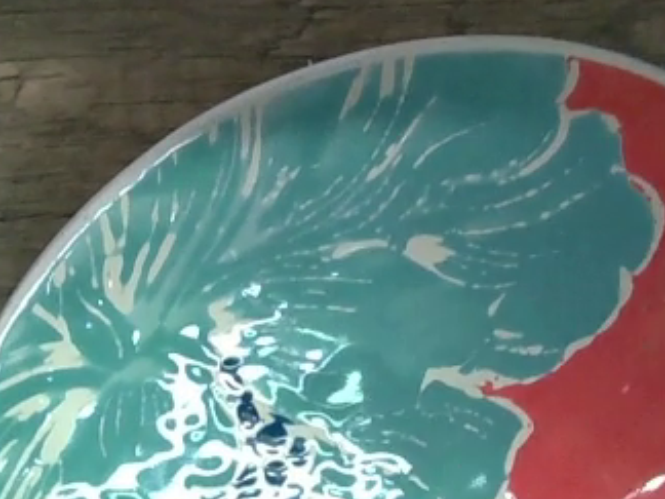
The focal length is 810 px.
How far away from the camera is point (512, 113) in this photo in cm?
16.3

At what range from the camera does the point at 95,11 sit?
0.532 ft

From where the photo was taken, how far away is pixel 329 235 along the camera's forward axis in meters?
0.167

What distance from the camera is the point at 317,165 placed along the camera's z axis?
15.9 centimetres

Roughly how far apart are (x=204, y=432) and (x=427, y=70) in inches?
3.45

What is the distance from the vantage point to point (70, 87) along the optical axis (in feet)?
0.537

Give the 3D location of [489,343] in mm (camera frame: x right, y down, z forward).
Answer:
(36, 22, 185)

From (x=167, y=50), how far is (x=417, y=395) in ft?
0.306

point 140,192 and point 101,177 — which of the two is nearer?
point 140,192

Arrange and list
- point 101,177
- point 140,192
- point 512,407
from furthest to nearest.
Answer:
point 512,407, point 101,177, point 140,192

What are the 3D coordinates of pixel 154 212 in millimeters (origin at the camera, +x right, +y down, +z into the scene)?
(-33, -7, 149)

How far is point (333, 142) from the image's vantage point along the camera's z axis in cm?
15.7

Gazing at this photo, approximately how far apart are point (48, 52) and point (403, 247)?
8.3 cm

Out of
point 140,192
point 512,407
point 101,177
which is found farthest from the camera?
point 512,407

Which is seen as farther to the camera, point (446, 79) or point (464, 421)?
point (464, 421)

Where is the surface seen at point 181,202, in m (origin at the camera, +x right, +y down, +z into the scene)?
(-0.028, -0.009, 0.151)

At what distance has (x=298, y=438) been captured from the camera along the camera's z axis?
0.583ft

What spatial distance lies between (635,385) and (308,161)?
0.100 meters

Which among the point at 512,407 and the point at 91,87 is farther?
the point at 512,407

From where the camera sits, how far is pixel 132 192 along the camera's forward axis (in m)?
0.144

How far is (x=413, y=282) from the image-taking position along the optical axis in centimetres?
17.7

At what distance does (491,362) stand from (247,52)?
3.48 inches
